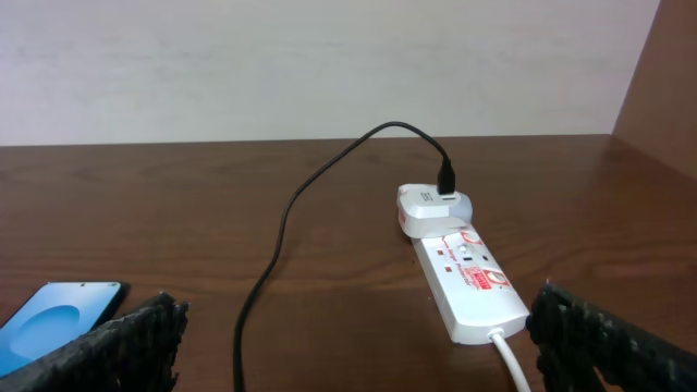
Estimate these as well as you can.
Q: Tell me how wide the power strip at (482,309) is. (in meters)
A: Around 0.065m across.
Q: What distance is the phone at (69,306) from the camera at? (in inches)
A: 11.6in.
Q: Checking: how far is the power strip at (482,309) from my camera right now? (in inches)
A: The power strip at (482,309) sits about 10.8in away.
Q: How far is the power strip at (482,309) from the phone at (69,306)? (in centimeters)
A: I'd say 34.0cm.
